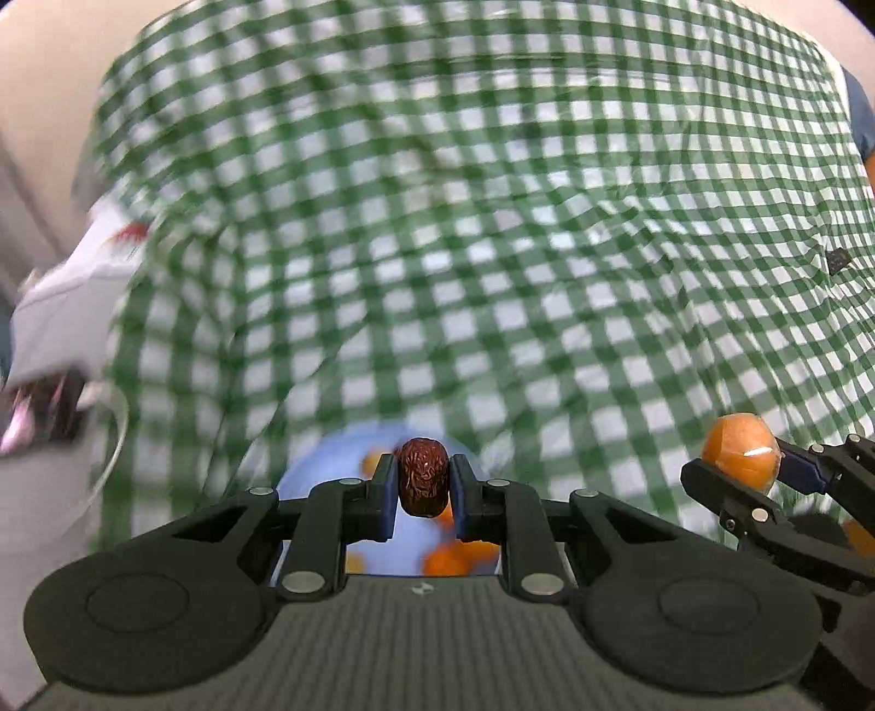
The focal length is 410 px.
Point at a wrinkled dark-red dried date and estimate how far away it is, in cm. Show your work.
Pixel: (424, 462)
Edges: (422, 437), (422, 517)
Size in pixels = 517 - 437 = 80 px
Actual size ≈ 2.9 cm
Depth = focal length * actual size / size in pixels = 410 * 2.9 / 80 = 14.9 cm
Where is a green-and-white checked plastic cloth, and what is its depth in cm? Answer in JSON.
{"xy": [548, 235], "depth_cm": 53.6}
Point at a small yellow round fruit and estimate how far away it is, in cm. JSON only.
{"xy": [742, 448], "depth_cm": 13.1}
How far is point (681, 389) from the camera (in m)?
0.380
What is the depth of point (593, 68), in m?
0.476
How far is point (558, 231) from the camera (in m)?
0.541
